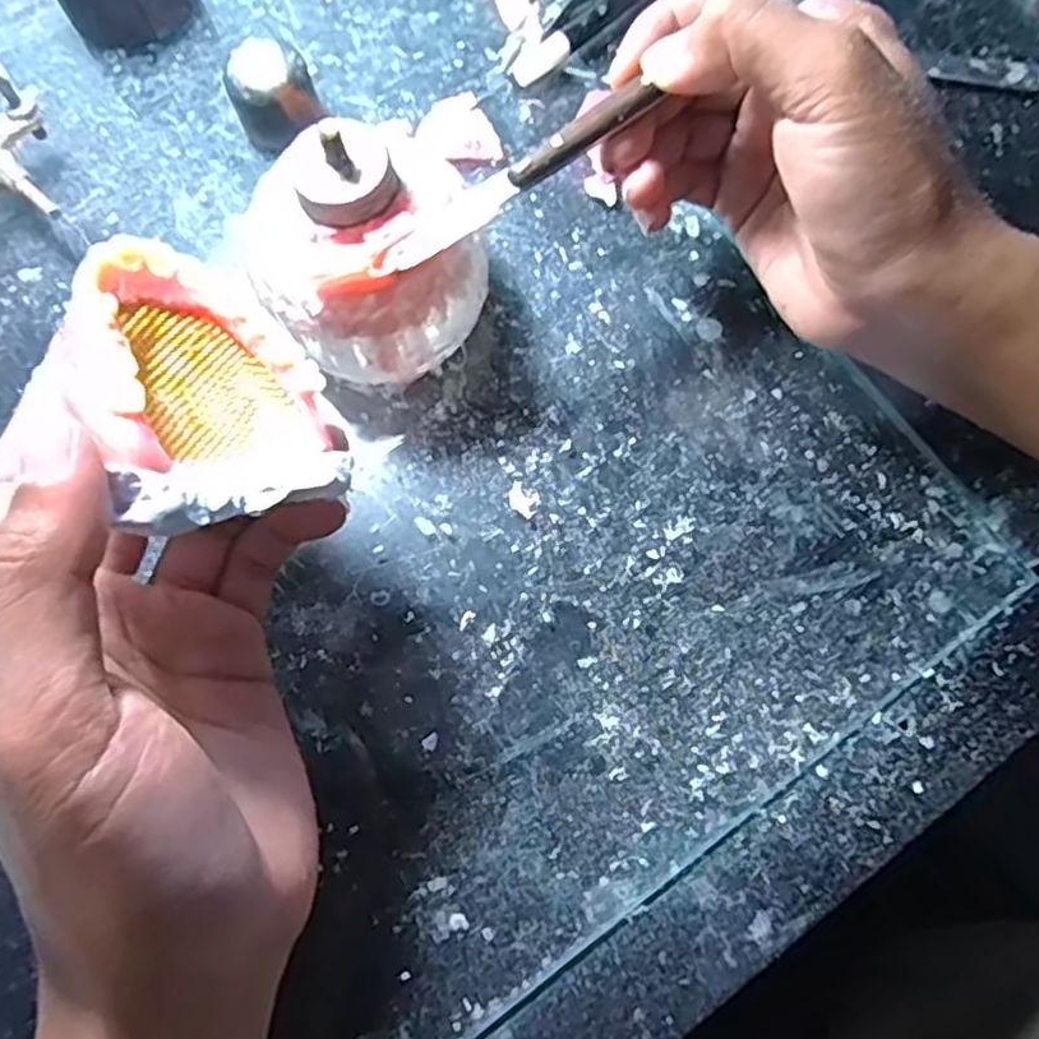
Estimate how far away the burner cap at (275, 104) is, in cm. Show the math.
Endpoints: (246, 38), (295, 139)
True size ≈ 4.1 cm
Size in the image = √((295 - 246)² + (139 - 38)²) = 112 px
Focal length ≈ 810 px
Depth = focal length · true size / size in the image = 810 · 4.1 / 112 = 29.7 cm
